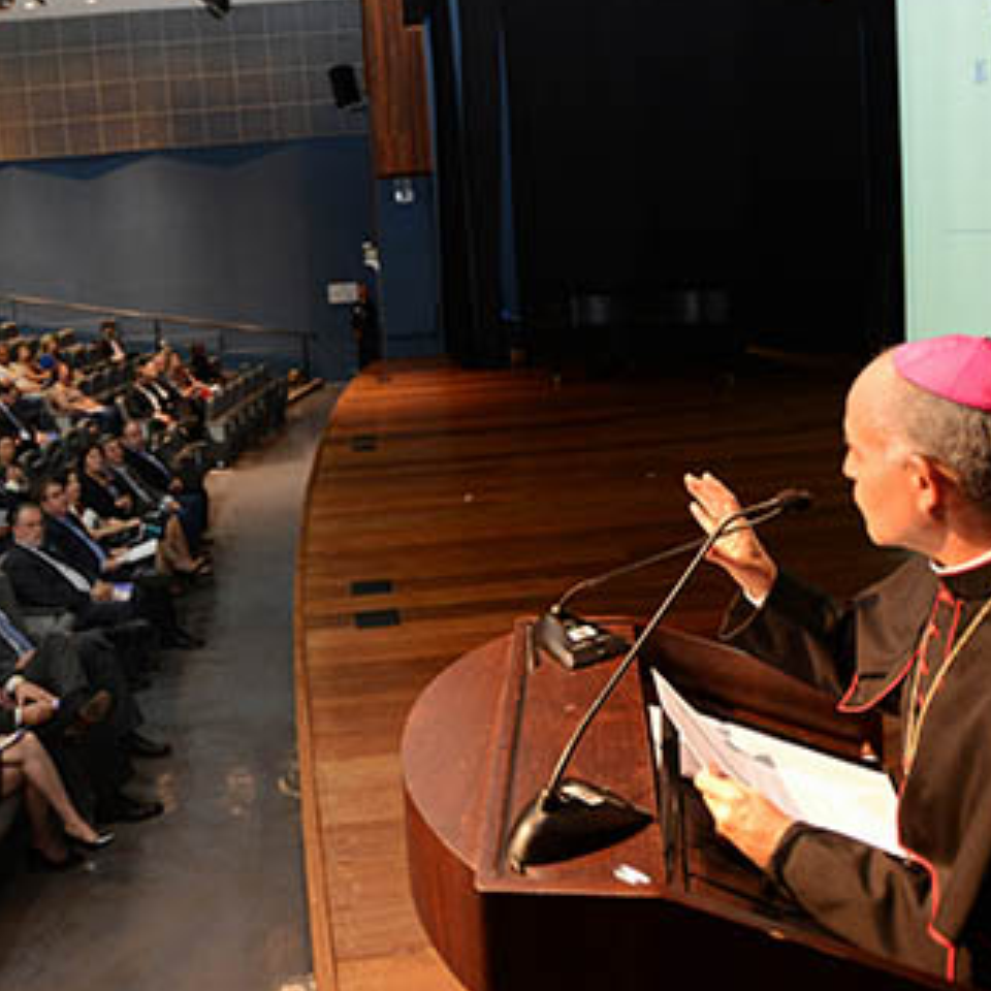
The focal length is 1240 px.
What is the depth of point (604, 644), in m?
1.725
